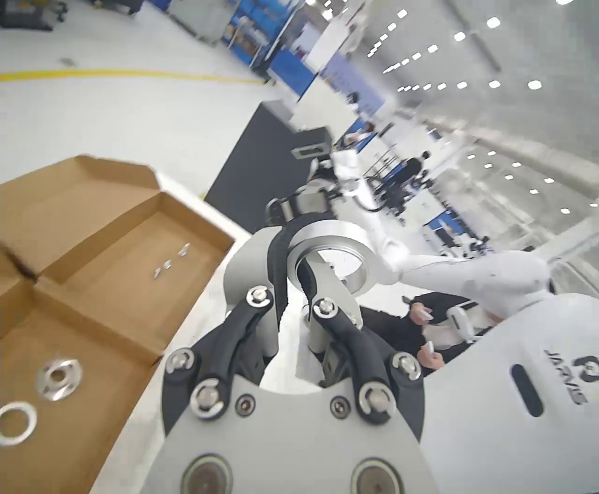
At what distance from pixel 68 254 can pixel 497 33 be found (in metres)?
7.46

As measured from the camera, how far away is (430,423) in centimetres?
36.4

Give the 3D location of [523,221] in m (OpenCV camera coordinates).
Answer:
(5.889, -0.713, 5.303)

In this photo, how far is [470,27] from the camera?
4485 millimetres

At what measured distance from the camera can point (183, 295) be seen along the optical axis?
19.11 inches

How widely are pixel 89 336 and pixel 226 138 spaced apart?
286.6 centimetres

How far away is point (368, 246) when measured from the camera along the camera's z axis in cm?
11.8

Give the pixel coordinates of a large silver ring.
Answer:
(327, 263)

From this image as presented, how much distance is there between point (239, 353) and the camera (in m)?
0.07

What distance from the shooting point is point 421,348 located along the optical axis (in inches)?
41.06

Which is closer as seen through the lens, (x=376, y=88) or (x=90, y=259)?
(x=90, y=259)

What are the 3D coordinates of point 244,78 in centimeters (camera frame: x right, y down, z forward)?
(-106.5, -388.1, 490.2)

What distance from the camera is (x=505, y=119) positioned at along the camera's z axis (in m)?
5.43

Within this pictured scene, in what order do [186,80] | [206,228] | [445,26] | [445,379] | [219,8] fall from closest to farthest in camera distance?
[445,379] < [206,228] < [186,80] < [219,8] < [445,26]

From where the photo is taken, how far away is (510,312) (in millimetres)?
417

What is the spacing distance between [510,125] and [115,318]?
28.087 feet

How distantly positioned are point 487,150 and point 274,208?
8.08 metres

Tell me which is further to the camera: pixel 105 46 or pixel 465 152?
pixel 465 152
